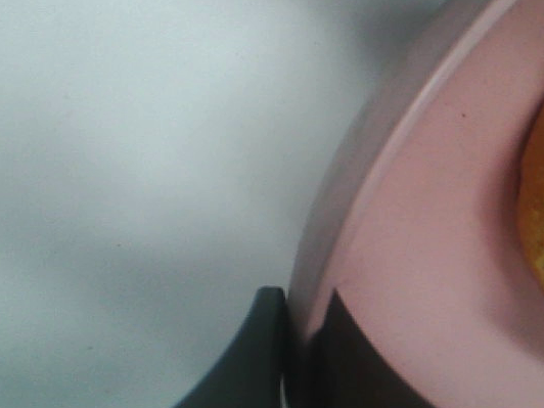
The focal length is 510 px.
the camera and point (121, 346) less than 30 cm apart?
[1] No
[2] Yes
2
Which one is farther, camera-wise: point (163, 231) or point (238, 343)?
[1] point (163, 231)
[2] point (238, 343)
1
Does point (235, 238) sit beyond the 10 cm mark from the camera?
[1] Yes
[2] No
1
